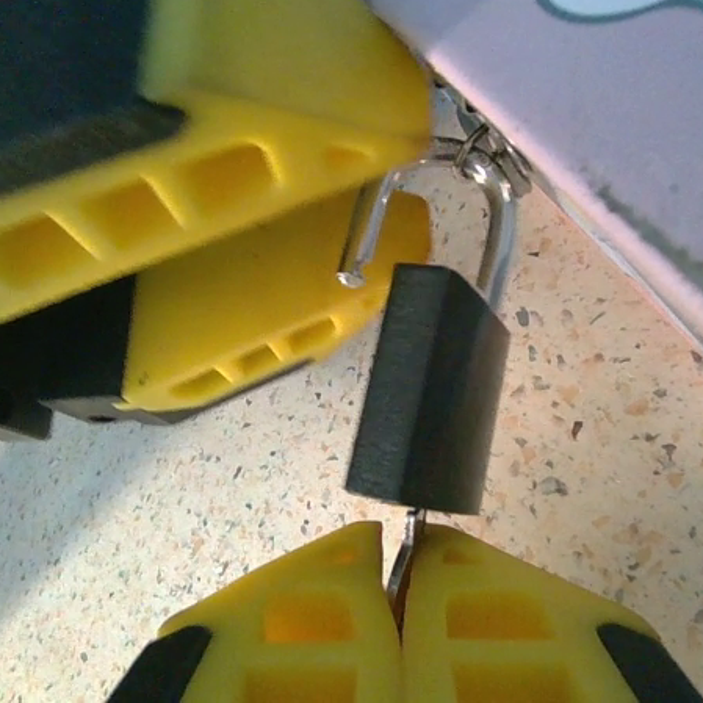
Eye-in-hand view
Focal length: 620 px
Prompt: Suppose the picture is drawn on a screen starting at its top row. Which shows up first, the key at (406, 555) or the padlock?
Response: the padlock

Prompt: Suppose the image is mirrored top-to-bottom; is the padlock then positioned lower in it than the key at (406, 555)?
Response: yes

